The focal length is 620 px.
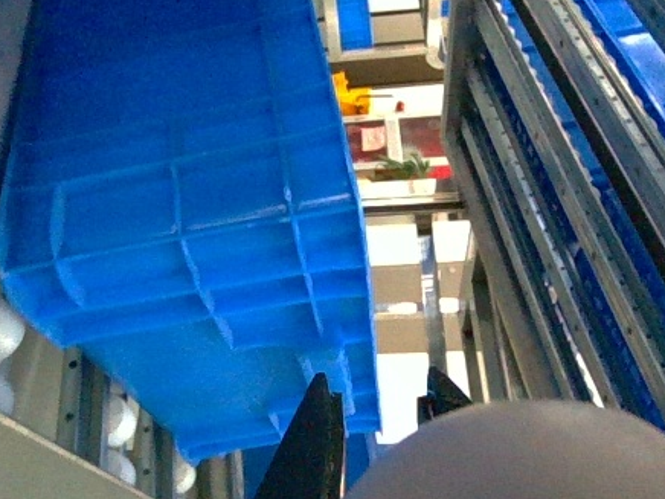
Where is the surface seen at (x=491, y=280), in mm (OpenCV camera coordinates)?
(309, 60, 1207)

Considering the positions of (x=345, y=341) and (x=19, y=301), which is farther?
(x=345, y=341)

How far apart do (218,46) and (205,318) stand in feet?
0.453

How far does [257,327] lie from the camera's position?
31.9 cm

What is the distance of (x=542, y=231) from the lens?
40.02 inches

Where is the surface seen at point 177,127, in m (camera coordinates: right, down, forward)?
(-0.072, -0.056, 0.282)

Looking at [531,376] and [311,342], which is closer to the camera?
[311,342]

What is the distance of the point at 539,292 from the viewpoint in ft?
3.552

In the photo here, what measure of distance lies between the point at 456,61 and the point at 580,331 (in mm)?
586

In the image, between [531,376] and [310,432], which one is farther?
[531,376]

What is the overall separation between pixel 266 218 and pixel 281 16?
127 mm

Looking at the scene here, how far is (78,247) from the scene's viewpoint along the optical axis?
0.851ft

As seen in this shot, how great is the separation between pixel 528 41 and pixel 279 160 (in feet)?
2.832

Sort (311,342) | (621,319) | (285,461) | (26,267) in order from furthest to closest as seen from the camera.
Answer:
(621,319) → (311,342) → (26,267) → (285,461)

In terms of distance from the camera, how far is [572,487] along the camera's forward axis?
6.5 cm

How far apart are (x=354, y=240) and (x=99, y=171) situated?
118 mm

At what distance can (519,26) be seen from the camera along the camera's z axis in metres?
1.033

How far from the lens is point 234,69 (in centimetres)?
30.0

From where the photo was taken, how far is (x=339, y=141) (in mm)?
272

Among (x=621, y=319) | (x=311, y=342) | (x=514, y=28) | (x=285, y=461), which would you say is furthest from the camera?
(x=514, y=28)

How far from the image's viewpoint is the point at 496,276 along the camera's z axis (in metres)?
1.186

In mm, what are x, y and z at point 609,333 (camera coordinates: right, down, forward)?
(397, 121, 891)

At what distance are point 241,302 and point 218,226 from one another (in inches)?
2.07
